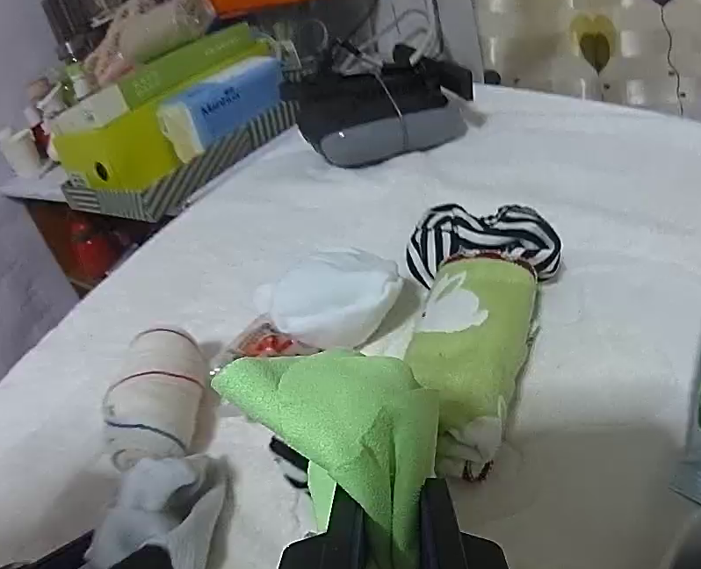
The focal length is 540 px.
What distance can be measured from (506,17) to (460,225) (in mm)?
393

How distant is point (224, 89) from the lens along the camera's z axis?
1.795ft

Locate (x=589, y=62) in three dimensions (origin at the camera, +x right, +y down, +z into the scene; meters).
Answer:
(0.279, -0.276, 0.568)

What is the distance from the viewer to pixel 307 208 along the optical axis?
1.399 feet

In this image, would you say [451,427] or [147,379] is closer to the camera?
[451,427]

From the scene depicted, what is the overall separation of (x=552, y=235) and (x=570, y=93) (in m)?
0.419

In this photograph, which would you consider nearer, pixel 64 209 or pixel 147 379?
pixel 147 379

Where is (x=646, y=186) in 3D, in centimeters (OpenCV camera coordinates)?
(21.3, -7.8, 35.0)

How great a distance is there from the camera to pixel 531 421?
225 millimetres

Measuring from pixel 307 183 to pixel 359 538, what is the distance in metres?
0.394

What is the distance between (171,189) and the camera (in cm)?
52.2

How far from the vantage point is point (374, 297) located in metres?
0.261

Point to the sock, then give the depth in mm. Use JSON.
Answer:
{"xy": [177, 516], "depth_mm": 195}

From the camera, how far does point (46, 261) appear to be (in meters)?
1.073

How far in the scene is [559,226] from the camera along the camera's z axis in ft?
1.088

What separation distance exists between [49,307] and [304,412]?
118.9 centimetres

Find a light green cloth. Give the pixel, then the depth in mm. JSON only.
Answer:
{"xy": [354, 413], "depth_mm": 120}

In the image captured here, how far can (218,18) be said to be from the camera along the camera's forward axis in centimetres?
73.2

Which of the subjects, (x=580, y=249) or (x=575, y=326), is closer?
(x=575, y=326)
